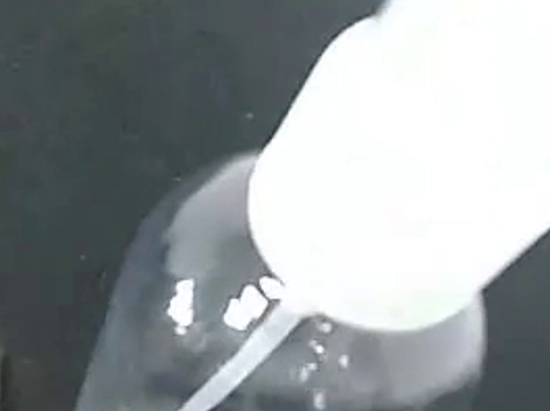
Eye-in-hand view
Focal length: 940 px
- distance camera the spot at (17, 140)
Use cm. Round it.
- 20 cm
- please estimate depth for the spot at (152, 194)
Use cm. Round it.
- 20 cm
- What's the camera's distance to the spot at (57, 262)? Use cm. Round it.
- 19 cm
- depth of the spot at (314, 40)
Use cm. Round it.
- 24 cm
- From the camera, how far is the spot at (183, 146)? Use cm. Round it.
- 21 cm
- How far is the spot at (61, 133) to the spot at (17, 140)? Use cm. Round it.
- 1 cm
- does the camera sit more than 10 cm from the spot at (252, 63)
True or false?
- true
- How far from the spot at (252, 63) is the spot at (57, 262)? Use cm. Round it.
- 7 cm
